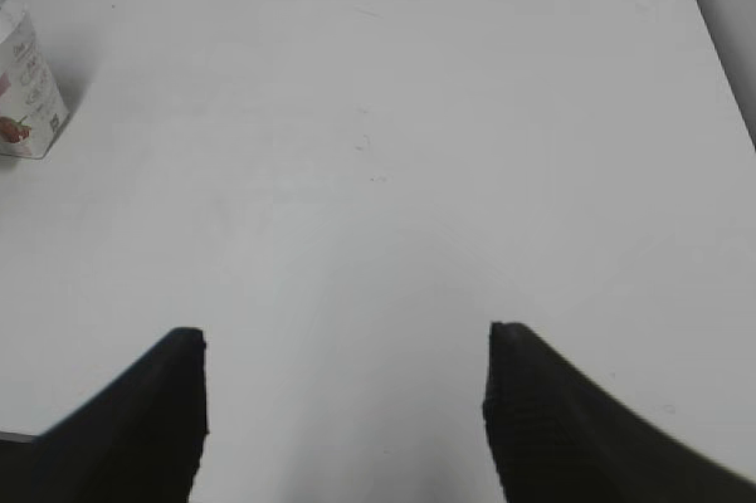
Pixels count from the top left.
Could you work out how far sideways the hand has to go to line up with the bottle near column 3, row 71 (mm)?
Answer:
Left 210mm
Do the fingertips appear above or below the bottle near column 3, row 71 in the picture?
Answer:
Below
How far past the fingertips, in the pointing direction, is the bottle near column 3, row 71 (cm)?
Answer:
About 30.2cm
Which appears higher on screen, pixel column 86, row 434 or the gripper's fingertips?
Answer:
The gripper's fingertips
